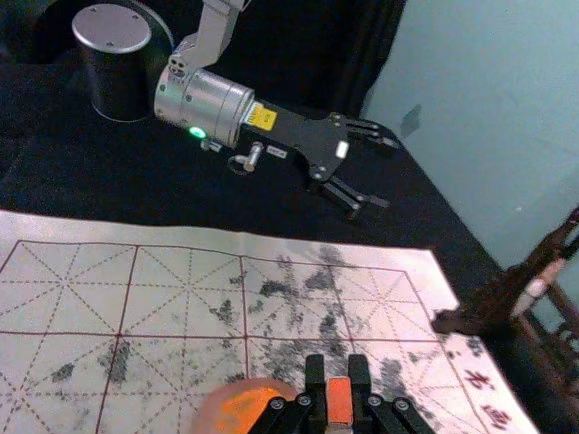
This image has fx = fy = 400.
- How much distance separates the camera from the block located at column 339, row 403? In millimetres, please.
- 140 mm.
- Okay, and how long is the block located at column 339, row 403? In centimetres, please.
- 1.6 cm.
